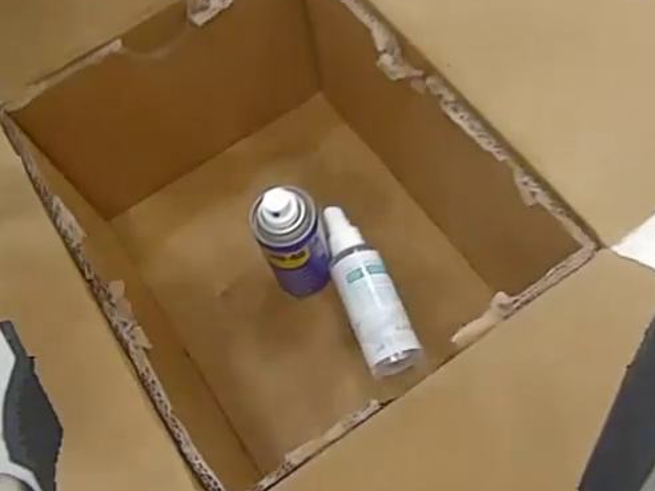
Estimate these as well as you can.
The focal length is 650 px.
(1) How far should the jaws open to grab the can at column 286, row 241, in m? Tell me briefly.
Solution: Close to 0.042 meters.
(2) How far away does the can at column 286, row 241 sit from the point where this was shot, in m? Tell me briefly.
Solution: It's roughly 0.413 meters from the lens.
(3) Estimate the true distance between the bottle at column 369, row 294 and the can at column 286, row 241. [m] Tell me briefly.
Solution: About 0.076 meters.
